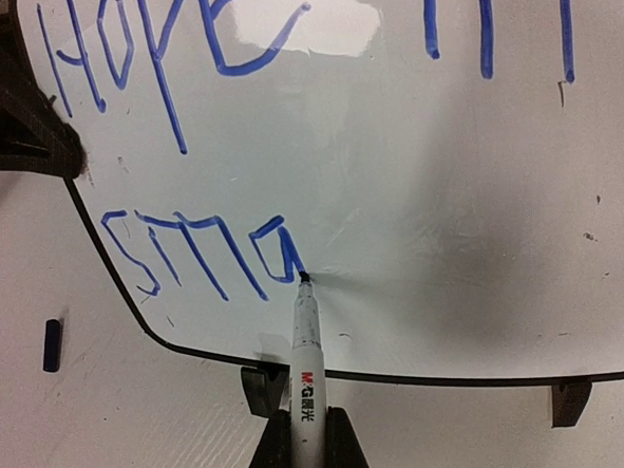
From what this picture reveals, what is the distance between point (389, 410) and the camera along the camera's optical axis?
0.174 metres

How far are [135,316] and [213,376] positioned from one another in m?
0.059

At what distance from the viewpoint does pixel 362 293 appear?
0.132 metres

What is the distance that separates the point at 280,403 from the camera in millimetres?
181

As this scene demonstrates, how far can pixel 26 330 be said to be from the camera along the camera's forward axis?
0.820ft

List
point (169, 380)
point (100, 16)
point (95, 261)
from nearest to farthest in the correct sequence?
point (100, 16) → point (169, 380) → point (95, 261)

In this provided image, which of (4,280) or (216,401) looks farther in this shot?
(4,280)

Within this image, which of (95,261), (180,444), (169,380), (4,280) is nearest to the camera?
(180,444)

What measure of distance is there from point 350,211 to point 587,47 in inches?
3.41

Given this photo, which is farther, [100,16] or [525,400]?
[525,400]

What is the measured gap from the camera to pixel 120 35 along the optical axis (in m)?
0.096

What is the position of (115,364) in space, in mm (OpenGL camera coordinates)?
(-137, -91, -218)

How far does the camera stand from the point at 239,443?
0.590ft

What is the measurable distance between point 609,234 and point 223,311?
15.7 centimetres

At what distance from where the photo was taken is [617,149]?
79 mm

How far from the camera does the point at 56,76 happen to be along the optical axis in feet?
0.362

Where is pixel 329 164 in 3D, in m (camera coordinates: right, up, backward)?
(0.005, 0.021, -0.106)

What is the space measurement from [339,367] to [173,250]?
0.297 feet

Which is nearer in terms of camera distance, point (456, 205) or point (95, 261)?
point (456, 205)

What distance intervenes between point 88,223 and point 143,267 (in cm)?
3.5

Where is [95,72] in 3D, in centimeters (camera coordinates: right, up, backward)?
(-7.7, 5.8, -10.6)

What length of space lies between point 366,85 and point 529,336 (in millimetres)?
113

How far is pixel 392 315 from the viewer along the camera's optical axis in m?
0.134
